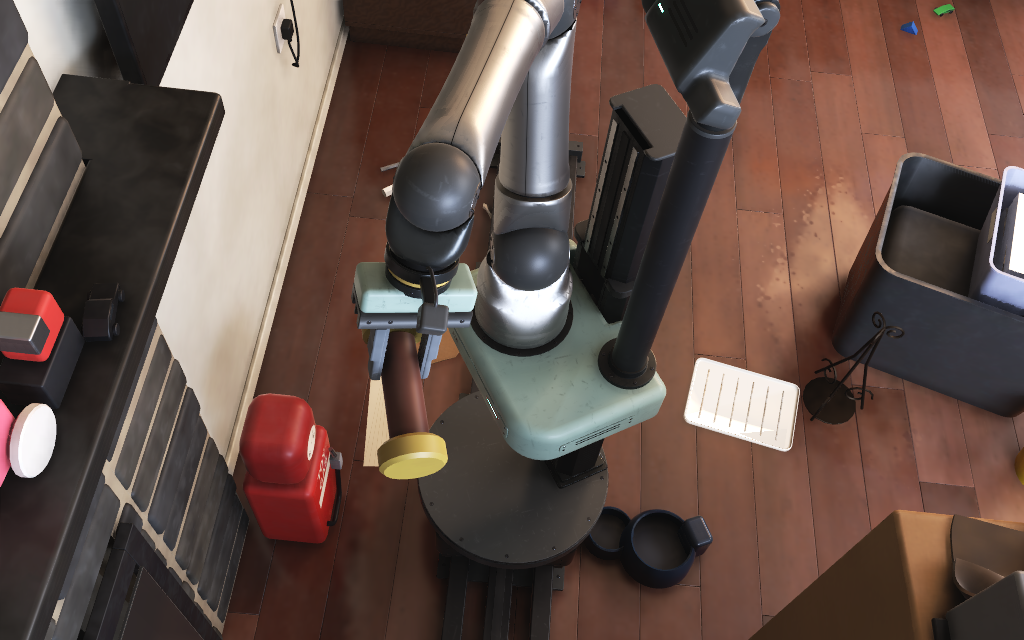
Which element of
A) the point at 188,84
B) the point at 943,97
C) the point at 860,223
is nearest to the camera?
the point at 188,84

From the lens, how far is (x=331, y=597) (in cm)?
209.5

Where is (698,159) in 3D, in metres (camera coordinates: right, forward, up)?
(0.201, 1.010, 0.173)

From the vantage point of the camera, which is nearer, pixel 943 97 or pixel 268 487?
pixel 268 487

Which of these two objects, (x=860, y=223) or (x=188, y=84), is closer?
(x=188, y=84)

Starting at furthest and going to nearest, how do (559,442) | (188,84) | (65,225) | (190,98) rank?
(188,84) → (559,442) → (190,98) → (65,225)

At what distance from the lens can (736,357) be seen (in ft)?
8.237

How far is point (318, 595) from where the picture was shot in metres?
2.095

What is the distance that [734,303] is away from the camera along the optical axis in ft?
8.549

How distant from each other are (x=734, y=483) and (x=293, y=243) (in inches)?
52.97

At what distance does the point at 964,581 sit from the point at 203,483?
4.204 ft

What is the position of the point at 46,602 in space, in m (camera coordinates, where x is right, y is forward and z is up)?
(-0.434, 0.874, -0.264)

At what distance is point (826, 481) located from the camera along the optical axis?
2.334 metres

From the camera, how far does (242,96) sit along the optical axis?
2.030m

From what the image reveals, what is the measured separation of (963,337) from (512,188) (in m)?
1.520

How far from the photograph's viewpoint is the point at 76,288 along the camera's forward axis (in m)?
1.049

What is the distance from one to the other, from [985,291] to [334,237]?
65.71 inches

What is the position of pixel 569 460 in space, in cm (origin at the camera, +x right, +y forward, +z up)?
(12.0, 195.3, -29.3)

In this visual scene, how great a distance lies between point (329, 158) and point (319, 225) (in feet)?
0.829

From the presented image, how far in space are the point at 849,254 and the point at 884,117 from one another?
0.610 metres

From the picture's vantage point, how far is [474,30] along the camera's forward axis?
3.010ft

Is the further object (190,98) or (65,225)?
(190,98)

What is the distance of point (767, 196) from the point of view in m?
2.827
